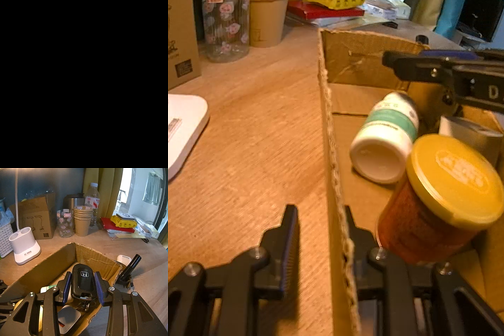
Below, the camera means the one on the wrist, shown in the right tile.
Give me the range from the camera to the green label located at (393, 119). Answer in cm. around 13.8 cm
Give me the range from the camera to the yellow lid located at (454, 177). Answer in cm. around 8.5 cm
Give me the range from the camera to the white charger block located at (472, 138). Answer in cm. around 11.0 cm
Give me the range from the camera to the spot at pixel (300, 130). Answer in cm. around 18.0 cm
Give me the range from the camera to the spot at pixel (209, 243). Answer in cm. around 10.9 cm
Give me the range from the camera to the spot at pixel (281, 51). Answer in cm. around 27.4 cm
